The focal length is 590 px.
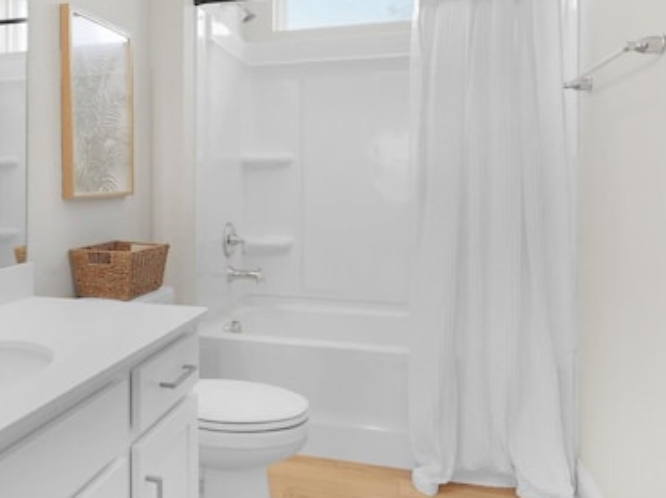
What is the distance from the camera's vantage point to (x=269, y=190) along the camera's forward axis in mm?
3403

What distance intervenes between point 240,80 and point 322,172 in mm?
692

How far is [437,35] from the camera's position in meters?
2.37

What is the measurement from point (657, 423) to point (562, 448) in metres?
0.78

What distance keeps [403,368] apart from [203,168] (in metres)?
1.25

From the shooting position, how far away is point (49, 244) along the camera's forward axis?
5.89 feet

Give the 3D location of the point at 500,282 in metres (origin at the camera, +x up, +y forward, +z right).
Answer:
(-0.12, 2.39, 0.61)

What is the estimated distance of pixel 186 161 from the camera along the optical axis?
8.37 feet

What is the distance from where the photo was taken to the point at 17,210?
1613 millimetres

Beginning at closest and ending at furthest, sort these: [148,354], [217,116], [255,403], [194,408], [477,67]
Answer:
[148,354], [194,408], [255,403], [477,67], [217,116]

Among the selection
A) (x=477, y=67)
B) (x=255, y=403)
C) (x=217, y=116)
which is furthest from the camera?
(x=217, y=116)

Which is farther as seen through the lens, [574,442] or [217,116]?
[217,116]

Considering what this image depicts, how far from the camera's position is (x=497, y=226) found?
7.81 ft

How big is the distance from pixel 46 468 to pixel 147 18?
2077mm

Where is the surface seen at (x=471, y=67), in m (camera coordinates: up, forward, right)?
(0.71, 2.36, 0.53)

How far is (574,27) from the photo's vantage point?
2338 millimetres

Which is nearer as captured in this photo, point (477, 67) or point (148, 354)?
point (148, 354)

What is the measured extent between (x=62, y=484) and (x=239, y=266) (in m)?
2.38

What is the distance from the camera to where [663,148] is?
1.56 meters

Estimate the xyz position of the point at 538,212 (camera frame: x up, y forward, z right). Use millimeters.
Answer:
(148, 2356, 745)

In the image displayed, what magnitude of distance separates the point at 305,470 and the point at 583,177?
1.54 meters

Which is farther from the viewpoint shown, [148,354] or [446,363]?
[446,363]

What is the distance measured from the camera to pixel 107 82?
2.06 metres
